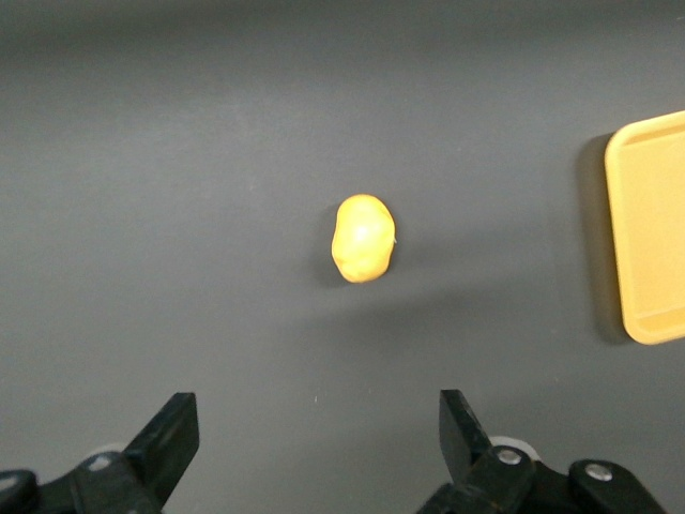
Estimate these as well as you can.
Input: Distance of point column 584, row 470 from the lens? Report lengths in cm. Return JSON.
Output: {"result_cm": 9.8}
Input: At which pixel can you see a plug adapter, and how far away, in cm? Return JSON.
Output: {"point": null, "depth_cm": null}
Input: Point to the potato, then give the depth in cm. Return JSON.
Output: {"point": [364, 237], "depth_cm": 42.7}
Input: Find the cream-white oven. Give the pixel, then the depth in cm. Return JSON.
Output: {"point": null, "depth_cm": null}
